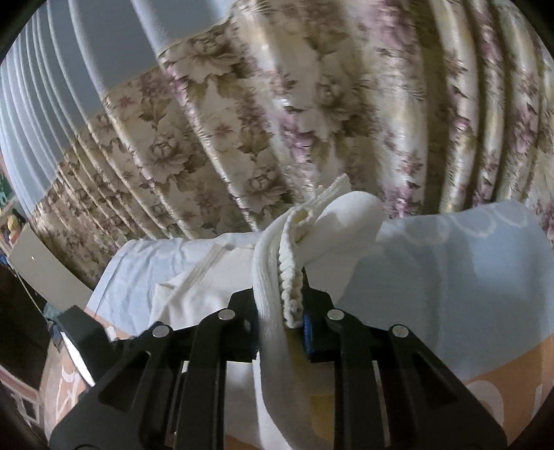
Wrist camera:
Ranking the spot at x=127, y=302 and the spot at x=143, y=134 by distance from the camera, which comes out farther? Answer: The spot at x=143, y=134.
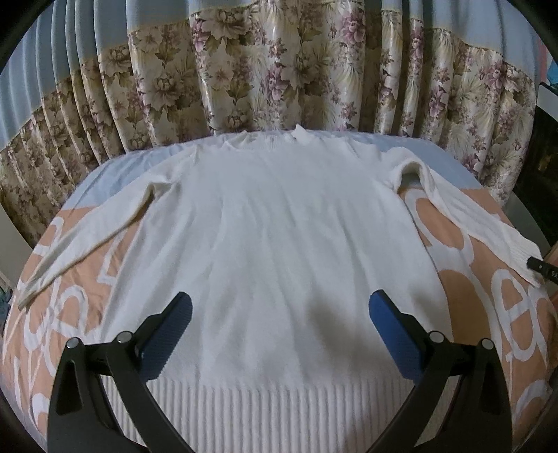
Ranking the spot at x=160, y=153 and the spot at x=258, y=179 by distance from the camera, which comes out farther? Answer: The spot at x=160, y=153.
